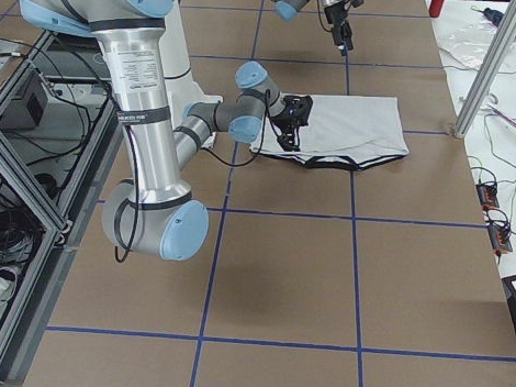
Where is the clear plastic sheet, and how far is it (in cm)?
(470, 40), 197.2 cm
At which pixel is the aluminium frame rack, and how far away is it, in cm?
(18, 181), 179.5 cm
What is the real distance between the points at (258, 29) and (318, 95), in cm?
54.9
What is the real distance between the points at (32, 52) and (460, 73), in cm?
193.2
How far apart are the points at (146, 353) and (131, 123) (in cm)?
59.2
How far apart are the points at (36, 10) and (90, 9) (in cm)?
10.8
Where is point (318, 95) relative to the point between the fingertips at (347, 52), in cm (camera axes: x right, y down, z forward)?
-9.7, 13.2, 7.6
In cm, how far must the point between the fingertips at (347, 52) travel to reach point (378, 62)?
28.9
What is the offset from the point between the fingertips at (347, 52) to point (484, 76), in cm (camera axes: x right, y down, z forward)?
37.7, 17.8, -24.7
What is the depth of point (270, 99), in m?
1.070
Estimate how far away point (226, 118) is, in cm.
102.2
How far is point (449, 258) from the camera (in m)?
1.158
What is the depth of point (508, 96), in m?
1.744
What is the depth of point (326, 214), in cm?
124.6
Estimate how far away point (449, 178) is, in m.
1.336
